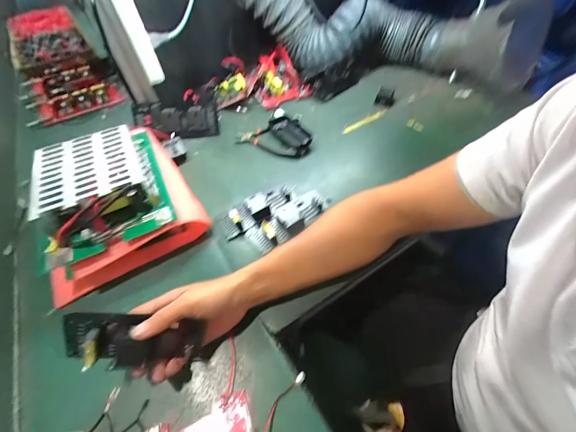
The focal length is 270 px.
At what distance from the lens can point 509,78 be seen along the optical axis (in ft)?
1.872

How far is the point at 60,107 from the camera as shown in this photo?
69.2 cm

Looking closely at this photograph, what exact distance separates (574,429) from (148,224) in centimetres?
49.4

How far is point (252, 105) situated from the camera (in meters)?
0.688

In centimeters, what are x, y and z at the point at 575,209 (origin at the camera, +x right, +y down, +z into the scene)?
(21.7, -0.5, 20.6)

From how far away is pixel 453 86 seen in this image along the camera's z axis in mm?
648

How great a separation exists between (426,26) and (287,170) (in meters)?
0.504

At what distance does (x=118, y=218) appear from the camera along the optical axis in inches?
15.70

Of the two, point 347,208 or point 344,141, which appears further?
point 344,141

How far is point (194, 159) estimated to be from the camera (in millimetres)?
554

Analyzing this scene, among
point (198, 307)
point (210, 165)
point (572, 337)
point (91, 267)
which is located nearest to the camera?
point (572, 337)

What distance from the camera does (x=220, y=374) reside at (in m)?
0.325

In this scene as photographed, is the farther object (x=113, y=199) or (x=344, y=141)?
(x=344, y=141)

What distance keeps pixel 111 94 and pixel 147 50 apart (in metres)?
0.313

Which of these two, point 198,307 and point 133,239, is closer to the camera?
point 198,307

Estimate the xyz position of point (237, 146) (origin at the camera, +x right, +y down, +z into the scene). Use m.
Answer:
(-0.104, -0.144, 0.568)

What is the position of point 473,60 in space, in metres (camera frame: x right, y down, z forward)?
(0.425, -0.356, 0.625)

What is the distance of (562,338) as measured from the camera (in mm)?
218

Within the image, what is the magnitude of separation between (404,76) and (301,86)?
259mm

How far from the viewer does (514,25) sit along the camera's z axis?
500 millimetres

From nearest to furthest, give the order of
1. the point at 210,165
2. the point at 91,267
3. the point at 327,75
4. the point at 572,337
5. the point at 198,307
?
1. the point at 572,337
2. the point at 198,307
3. the point at 91,267
4. the point at 210,165
5. the point at 327,75

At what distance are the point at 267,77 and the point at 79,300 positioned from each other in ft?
2.014

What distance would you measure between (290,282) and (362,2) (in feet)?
2.180
